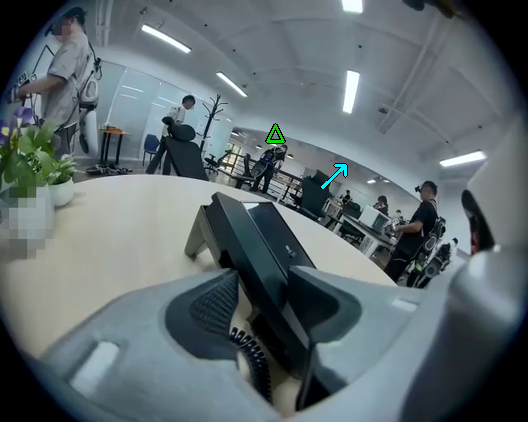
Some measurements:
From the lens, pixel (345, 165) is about 4.44 m away.
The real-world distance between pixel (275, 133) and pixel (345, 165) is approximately 3.08 m.
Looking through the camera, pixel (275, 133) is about 3.99 m away.
